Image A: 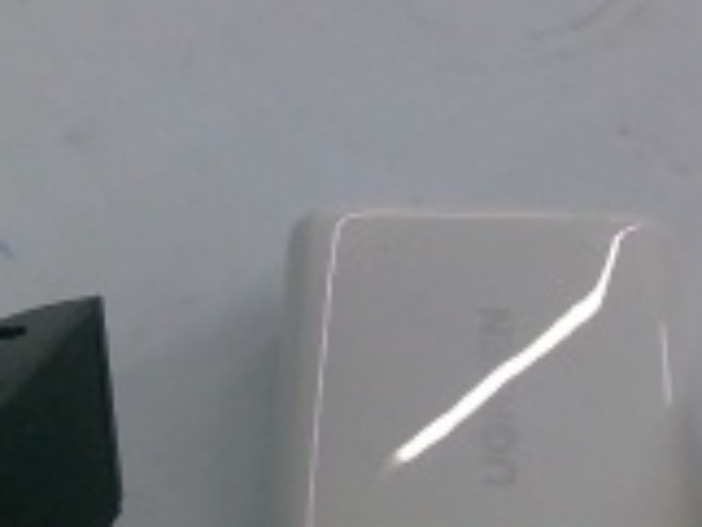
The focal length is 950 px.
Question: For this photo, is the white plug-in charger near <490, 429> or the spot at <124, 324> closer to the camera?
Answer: the white plug-in charger near <490, 429>

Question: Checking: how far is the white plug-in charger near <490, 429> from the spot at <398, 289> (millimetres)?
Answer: approximately 19 millimeters

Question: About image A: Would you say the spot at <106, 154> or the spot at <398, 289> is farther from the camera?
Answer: the spot at <106, 154>

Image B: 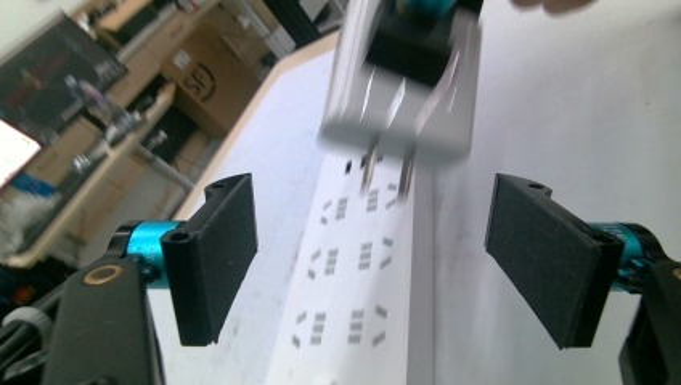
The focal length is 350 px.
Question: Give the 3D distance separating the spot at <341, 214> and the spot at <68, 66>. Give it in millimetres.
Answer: approximately 2012 millimeters

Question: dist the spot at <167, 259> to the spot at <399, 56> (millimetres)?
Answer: approximately 112 millimeters

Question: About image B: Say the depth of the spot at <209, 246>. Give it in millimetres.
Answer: approximately 76 millimeters

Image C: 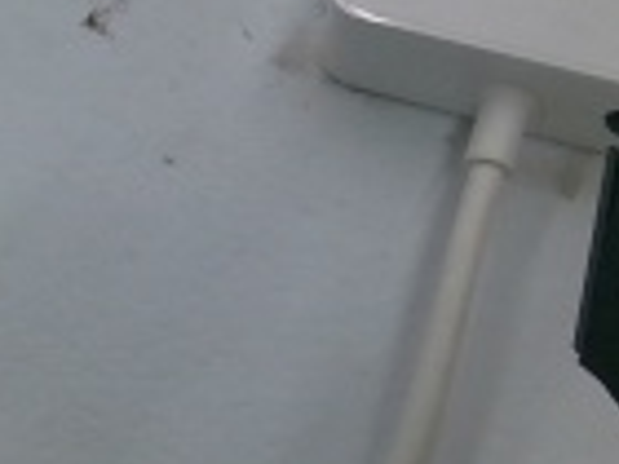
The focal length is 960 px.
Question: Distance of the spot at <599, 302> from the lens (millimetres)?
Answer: approximately 121 millimeters

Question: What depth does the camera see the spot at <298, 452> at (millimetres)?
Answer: approximately 199 millimeters

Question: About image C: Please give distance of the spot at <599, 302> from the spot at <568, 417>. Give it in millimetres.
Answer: approximately 89 millimeters

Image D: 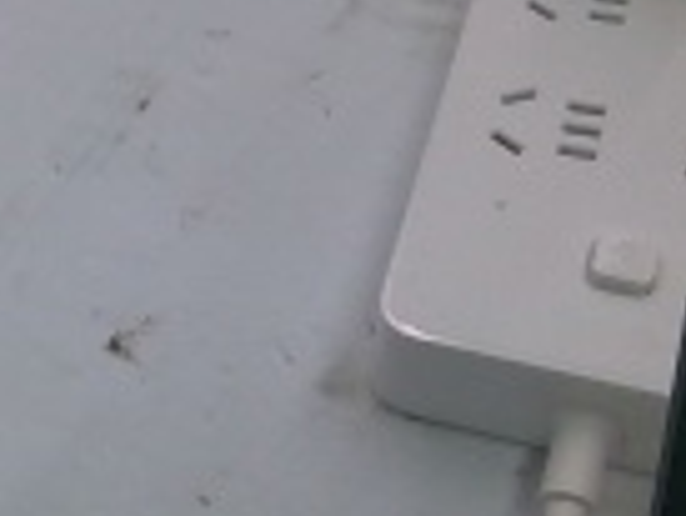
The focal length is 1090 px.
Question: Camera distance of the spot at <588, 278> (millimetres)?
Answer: approximately 219 millimeters

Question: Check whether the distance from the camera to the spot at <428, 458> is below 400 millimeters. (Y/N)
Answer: Y

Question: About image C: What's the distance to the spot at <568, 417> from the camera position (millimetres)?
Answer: approximately 203 millimeters

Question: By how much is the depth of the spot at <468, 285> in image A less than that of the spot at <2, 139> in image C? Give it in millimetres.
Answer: 114 millimeters

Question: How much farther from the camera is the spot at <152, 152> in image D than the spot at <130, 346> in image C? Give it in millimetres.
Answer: 75 millimeters

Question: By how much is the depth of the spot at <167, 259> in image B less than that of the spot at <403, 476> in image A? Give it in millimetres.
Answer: 27 millimeters

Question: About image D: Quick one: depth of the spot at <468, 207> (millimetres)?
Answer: approximately 229 millimeters

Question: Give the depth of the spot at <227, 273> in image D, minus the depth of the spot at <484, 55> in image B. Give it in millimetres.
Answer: -62 millimeters

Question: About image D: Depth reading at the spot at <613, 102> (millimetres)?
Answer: approximately 248 millimeters

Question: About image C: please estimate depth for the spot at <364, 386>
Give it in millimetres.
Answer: approximately 204 millimeters

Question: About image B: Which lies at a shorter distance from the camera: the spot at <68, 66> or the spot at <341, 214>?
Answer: the spot at <341, 214>

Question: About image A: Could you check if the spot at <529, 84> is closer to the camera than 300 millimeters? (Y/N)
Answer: Y

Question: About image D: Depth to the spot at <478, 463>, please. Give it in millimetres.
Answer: approximately 225 millimeters

